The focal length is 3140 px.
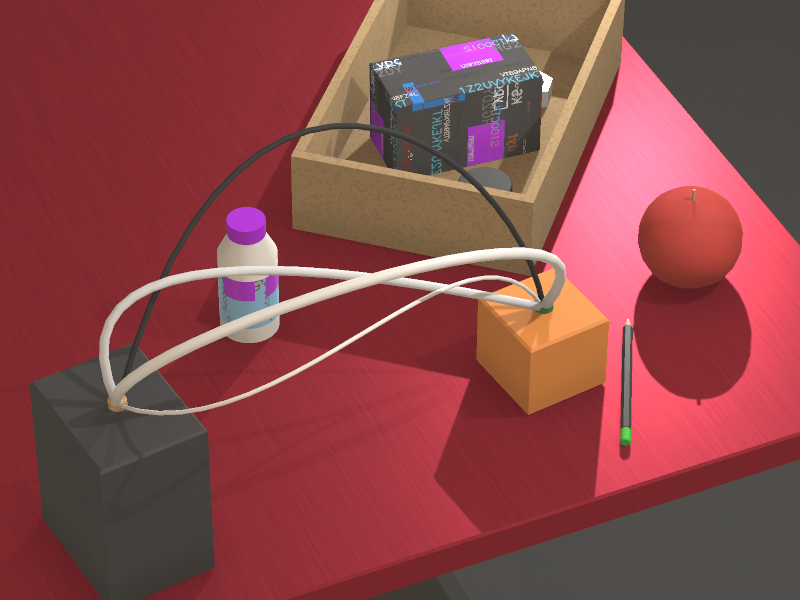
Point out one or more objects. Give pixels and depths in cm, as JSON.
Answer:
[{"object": "box", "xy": [457, 104], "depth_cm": 256.1}]

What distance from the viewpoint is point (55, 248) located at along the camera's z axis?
8.306 ft

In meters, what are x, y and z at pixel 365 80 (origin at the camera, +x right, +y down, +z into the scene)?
(-0.029, -0.185, 2.654)

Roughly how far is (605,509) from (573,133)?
1.239ft

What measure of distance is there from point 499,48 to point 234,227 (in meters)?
0.34

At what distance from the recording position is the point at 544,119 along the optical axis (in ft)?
8.72

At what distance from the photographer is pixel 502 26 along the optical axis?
2.73m

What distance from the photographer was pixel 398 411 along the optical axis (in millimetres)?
2388

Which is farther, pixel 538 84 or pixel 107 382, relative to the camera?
pixel 538 84

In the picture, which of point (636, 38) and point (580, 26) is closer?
point (580, 26)

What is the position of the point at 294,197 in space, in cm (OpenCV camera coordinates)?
(-8.5, -8.2, 253.0)

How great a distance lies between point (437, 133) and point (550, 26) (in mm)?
198

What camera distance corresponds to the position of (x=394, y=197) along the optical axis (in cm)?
249.8

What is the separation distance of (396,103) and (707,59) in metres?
1.26

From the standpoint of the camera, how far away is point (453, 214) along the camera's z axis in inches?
98.07

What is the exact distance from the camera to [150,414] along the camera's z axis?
2182 millimetres

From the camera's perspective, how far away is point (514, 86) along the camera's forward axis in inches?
101.20
